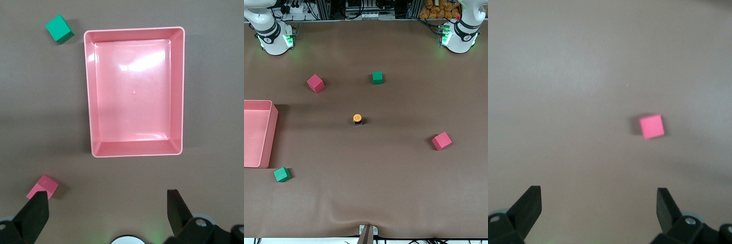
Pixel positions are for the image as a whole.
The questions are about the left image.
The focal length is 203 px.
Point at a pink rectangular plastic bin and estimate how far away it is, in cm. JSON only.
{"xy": [133, 150], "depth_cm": 57.0}
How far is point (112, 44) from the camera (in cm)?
57.3
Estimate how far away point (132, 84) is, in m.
0.597
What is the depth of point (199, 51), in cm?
57.3
